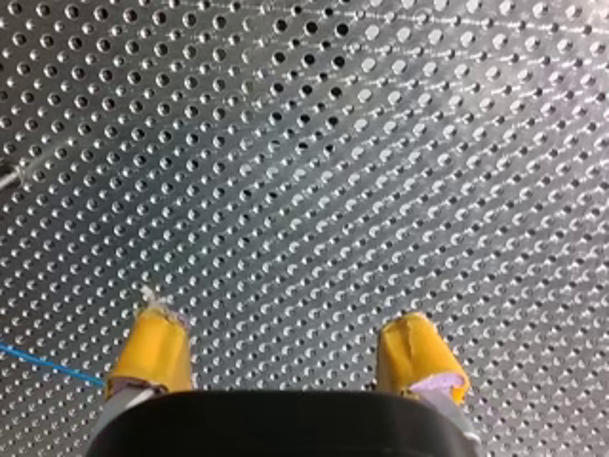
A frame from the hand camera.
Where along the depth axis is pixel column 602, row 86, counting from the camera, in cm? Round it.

~38 cm

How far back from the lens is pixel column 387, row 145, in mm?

~401 mm

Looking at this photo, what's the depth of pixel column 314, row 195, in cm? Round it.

~42 cm

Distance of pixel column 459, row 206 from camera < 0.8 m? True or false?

true

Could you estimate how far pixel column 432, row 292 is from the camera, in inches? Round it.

~18 in

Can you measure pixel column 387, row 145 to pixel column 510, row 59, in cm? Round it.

~9 cm

